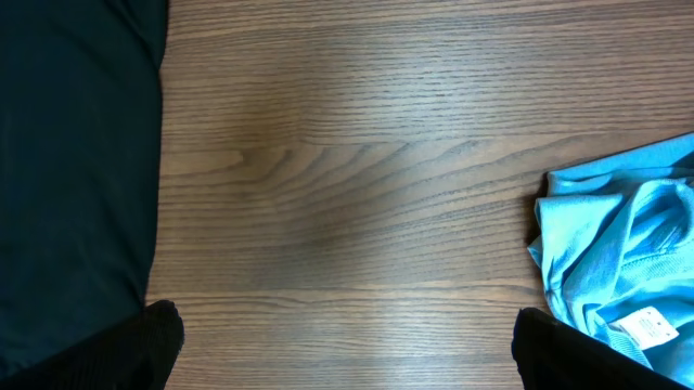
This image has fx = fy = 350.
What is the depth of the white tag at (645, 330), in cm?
29.5
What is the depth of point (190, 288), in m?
0.31
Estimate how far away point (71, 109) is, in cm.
26.7
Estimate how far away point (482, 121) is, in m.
0.27
